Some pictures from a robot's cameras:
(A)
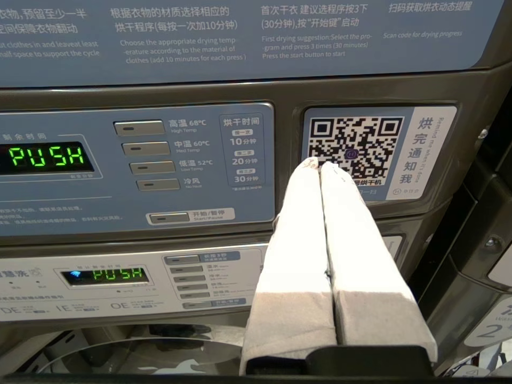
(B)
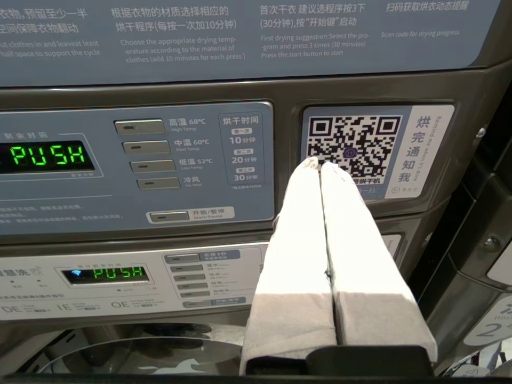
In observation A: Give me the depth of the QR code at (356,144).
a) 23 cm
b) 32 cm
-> a
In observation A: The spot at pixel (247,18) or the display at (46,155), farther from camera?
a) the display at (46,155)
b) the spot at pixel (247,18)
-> a
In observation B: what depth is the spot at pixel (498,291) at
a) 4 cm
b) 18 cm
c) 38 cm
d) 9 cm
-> c
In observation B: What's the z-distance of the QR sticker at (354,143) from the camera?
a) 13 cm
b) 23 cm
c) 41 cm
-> b
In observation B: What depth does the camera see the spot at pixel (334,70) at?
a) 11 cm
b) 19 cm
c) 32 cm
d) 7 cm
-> b
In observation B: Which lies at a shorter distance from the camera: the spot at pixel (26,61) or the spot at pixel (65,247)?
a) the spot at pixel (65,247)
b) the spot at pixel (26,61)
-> b
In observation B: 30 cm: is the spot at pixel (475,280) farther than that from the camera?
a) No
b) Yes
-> b
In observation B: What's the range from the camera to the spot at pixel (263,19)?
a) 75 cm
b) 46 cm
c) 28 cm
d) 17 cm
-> d
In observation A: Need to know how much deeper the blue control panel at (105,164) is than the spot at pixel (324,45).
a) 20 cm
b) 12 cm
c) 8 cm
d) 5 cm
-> d
